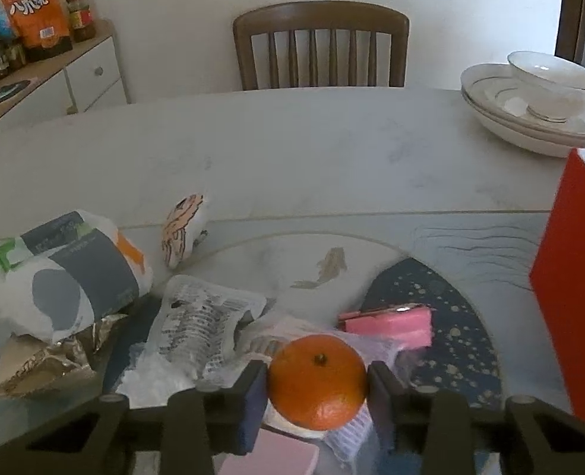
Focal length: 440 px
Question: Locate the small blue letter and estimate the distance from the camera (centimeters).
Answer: Can't see any small blue letter.

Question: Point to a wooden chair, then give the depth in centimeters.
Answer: 322,16, 95 centimeters

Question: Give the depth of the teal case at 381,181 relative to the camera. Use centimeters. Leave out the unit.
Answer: Not in frame.

